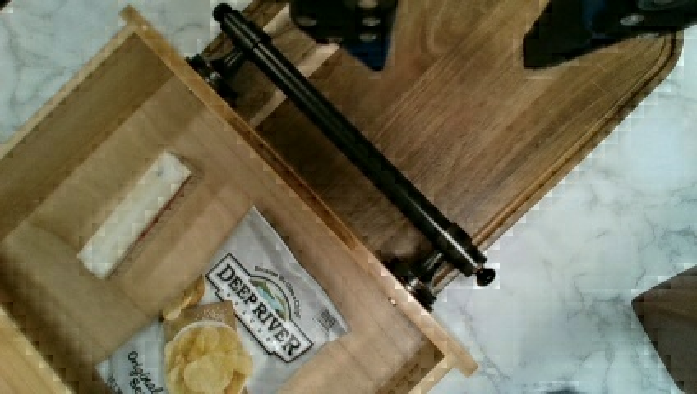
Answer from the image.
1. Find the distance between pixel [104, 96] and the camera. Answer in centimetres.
It's roughly 41.6 cm from the lens.
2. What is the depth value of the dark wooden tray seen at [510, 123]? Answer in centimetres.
Around 44.6 cm.
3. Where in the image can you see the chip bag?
[237, 320]
